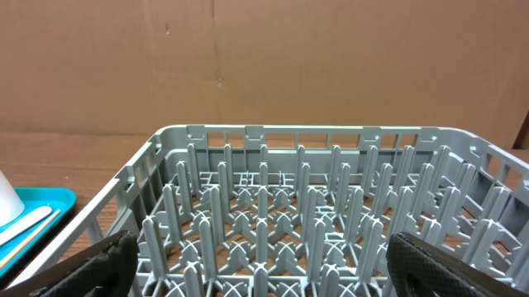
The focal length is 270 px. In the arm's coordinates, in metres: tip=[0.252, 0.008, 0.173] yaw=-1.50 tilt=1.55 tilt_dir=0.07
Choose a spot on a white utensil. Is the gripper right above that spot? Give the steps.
White utensil: pixel (41, 211)
Spot straight below the gripper: below the picture
Gap right in the picture ~ -0.314 m
Gap up in the picture ~ 0.230 m
Picture right, in the arm's axes = (cos(yaw), sin(yaw)) = (cos(-1.50), sin(-1.50)) = (0.071, -0.997)
Picture up, in the arm's axes = (-sin(yaw), cos(yaw)) = (0.997, 0.071)
Move = gap right * picture right + gap up * picture up = -0.314 * (0.071, -0.997) + 0.230 * (0.997, 0.071) = (0.207, 0.329) m
Goal = tip + move = (0.252, 0.008) + (0.207, 0.329) = (0.459, 0.337) m
Distance to move = sqrt(0.207**2 + 0.329**2) = 0.389 m
Lined up (within 0.02 m)? 0.389 >= 0.02, so no
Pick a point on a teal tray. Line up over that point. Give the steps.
Teal tray: pixel (55, 197)
Spot straight below the gripper: below the picture
Gap right in the picture ~ -0.316 m
Gap up in the picture ~ 0.261 m
Picture right, in the arm's axes = (cos(yaw), sin(yaw)) = (cos(-1.50), sin(-1.50)) = (0.071, -0.997)
Picture up, in the arm's axes = (-sin(yaw), cos(yaw)) = (0.997, 0.071)
Move = gap right * picture right + gap up * picture up = -0.316 * (0.071, -0.997) + 0.261 * (0.997, 0.071) = (0.238, 0.334) m
Goal = tip + move = (0.252, 0.008) + (0.238, 0.334) = (0.490, 0.342) m
Distance to move = sqrt(0.238**2 + 0.334**2) = 0.410 m
Already lined up (within 0.02 m)? 0.410 >= 0.02, so no
